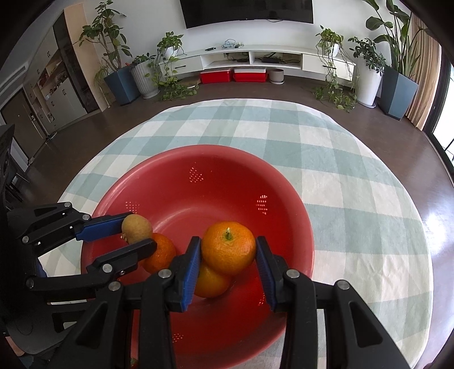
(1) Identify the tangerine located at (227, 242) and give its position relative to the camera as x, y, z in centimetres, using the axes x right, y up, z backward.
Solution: (0.0, -2.8, -10.5)
